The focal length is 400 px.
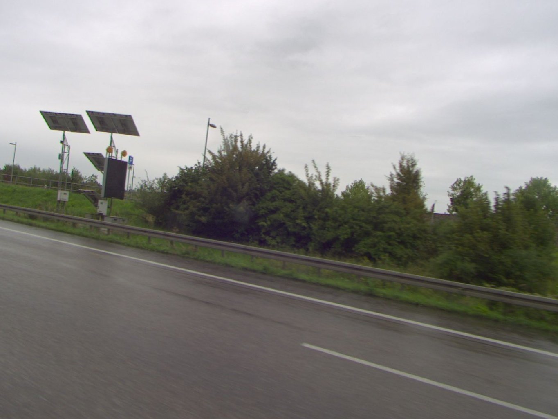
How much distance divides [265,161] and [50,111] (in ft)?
44.8

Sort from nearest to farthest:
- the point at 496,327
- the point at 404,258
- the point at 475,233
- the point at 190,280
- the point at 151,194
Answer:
the point at 190,280 → the point at 496,327 → the point at 475,233 → the point at 404,258 → the point at 151,194

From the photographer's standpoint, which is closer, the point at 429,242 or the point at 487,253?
the point at 487,253

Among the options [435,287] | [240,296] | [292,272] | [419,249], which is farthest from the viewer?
[419,249]

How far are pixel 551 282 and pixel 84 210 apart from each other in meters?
24.1

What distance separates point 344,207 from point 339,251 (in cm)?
197

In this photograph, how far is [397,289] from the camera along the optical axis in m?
12.7

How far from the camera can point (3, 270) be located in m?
7.36

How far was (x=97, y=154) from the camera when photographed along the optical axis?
21.6m

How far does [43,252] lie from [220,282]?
515 centimetres

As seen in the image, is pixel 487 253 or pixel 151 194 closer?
pixel 487 253

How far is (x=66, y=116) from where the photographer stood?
930 inches

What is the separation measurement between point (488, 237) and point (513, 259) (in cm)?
112

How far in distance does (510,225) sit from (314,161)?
8174 mm

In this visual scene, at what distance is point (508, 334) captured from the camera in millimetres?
8957

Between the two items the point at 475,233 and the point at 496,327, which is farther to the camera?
the point at 475,233

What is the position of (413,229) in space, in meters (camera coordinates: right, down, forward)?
(5.49, 0.82, 17.11)

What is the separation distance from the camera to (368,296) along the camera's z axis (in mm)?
12079

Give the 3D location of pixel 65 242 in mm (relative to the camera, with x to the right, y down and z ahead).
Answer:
(-7703, 1137, 13894)

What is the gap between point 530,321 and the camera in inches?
416

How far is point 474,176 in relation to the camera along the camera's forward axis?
211ft

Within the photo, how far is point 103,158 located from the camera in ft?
71.4

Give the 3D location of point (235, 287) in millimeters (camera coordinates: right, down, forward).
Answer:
(-1078, 1818, 9702)
